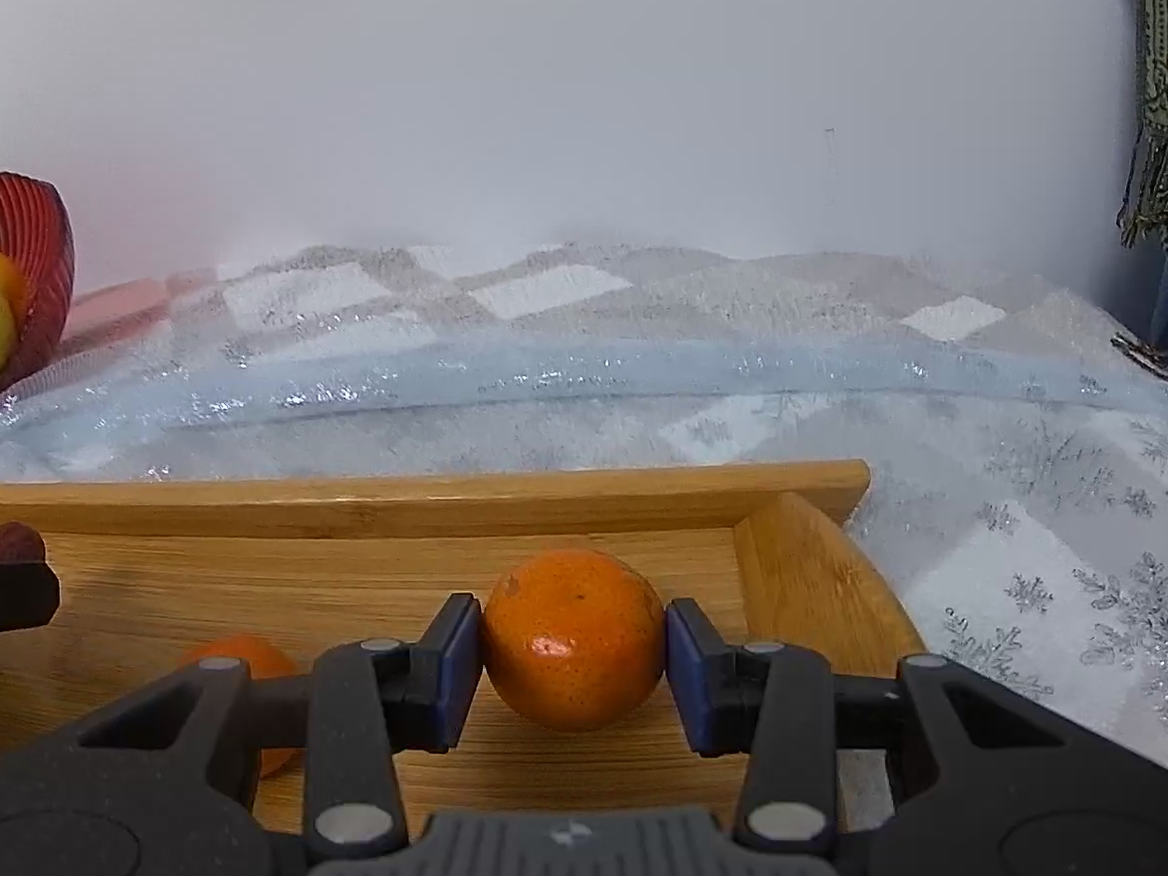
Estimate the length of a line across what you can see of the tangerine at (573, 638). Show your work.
Real span ≈ 3.5 cm
Edges: (573, 548), (573, 730)
Span in pixels = 730 - 548 = 182 px
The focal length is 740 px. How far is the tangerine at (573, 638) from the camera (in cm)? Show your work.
Depth = focal length × real span / span in pixels = 740 × 3.5 / 182 = 14.2 cm
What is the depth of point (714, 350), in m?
0.32
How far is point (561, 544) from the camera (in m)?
0.22
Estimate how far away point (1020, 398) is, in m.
0.29
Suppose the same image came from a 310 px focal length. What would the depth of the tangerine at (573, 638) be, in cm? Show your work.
Depth = focal length × real span / span in pixels = 310 × 3.5 / 182 = 6.0 cm
